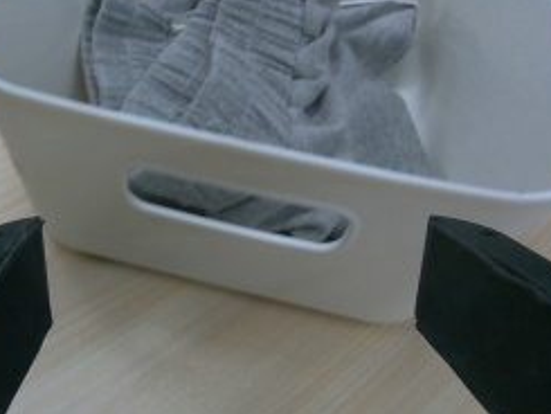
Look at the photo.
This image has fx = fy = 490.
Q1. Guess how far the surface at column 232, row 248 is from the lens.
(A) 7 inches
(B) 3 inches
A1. A

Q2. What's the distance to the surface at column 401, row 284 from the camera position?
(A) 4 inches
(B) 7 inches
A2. B

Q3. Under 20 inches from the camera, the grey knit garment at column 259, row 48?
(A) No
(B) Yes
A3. B

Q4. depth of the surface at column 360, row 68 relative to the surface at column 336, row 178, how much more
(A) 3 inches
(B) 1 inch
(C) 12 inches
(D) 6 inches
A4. D

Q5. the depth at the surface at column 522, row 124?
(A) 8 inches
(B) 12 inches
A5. A

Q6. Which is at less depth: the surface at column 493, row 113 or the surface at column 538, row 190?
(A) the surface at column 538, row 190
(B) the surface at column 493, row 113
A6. A

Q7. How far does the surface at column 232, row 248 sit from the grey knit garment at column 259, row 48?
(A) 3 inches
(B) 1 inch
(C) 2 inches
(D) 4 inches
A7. D

